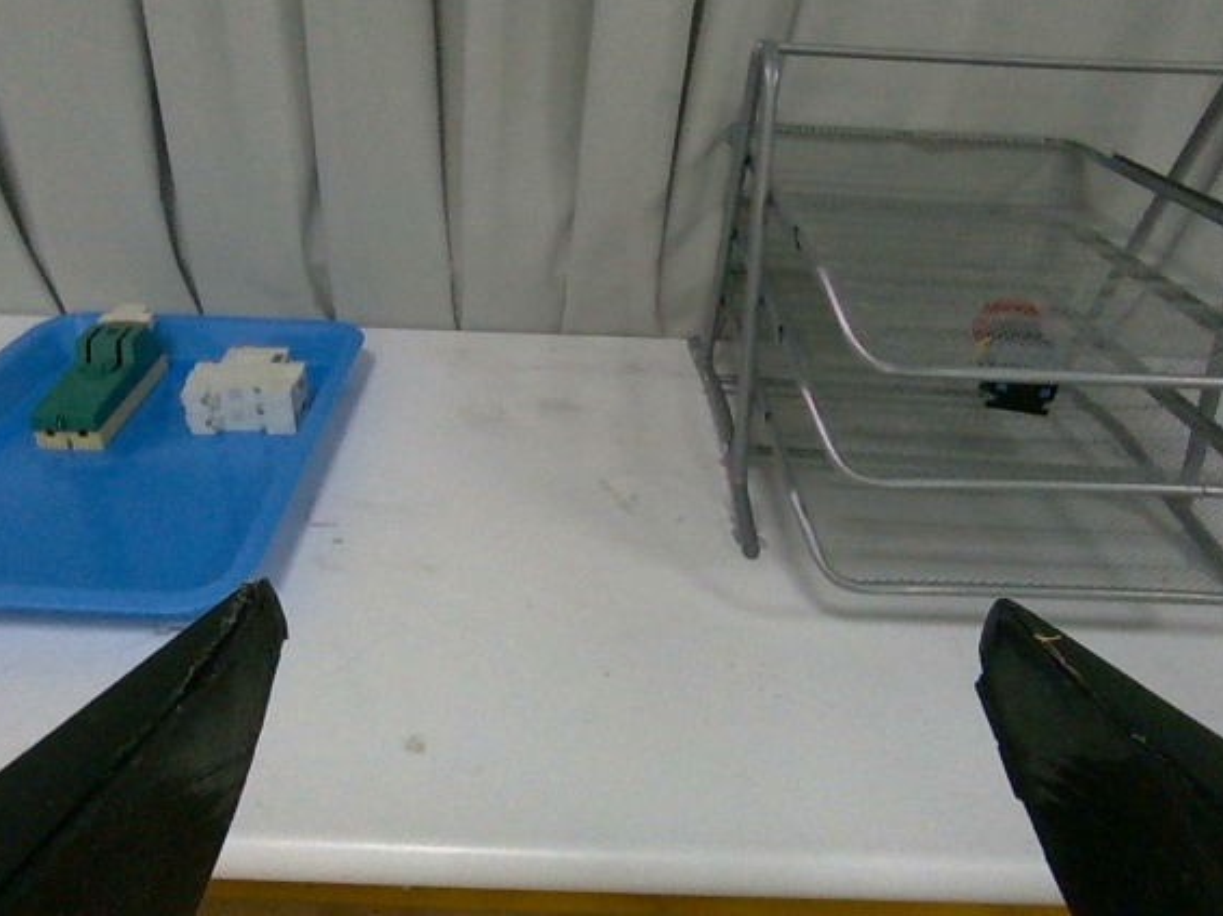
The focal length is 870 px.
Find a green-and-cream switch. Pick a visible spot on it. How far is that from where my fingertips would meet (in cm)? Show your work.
Where the fingertips would meet: at (615, 592), depth ≈ 10.2 cm
Green-and-cream switch: at (93, 376), depth ≈ 61.6 cm
Ahead = object depth - fingertip depth = 61.6 - 10.2 = 51.4 cm
Right of the fingertips ≈ -32.9 cm
Down from the fingertips ≈ -4.5 cm
Straight-line distance = sqrt(ahead^2 + right^2 + down^2) = sqrt(51.4^2 + (-32.9)^2 + (-4.5)^2) = 61.2 cm
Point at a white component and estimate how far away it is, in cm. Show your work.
Pixel: (243, 396)
Edges: (182, 391), (310, 391)
Size in the image = 310 - 182 = 128 px
Physical size ≈ 8.5 cm
Distance = focal length * physical size / size in the image = 870 * 8.5 / 128 = 57.8 cm
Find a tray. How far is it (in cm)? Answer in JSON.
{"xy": [24, 530], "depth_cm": 51.3}
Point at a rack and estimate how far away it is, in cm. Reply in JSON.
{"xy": [746, 312], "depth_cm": 51.7}
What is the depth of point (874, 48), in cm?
60.1
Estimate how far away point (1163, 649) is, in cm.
45.3
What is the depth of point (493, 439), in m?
0.61
